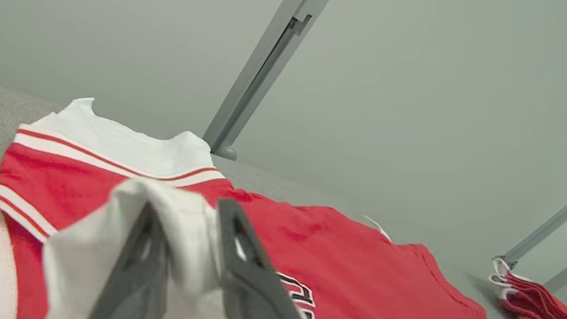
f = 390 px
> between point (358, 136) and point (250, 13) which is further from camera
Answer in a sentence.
Point (358, 136), it's more distant.
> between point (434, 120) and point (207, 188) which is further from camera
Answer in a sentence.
Point (434, 120), it's more distant.
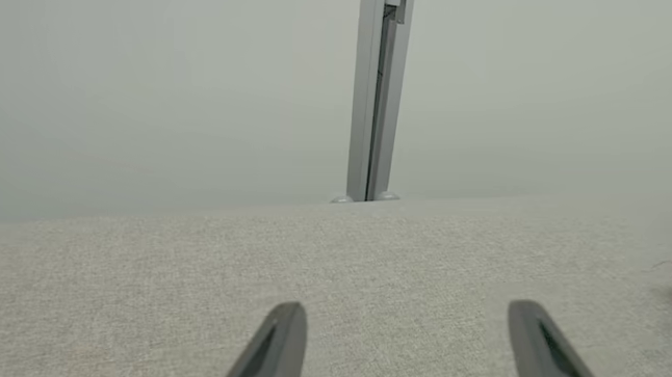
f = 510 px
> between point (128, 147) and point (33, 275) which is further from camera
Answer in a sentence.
Point (128, 147), it's more distant.
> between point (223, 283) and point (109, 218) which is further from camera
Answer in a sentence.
Point (109, 218), it's more distant.
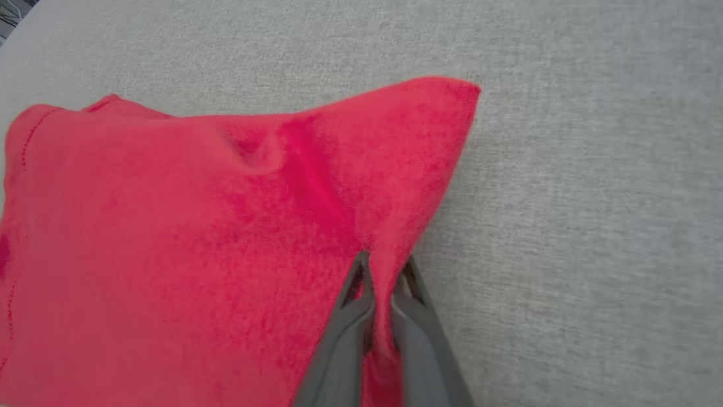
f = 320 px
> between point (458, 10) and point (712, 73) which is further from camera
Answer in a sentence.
Point (458, 10), it's more distant.
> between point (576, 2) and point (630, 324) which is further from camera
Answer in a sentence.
Point (576, 2), it's more distant.
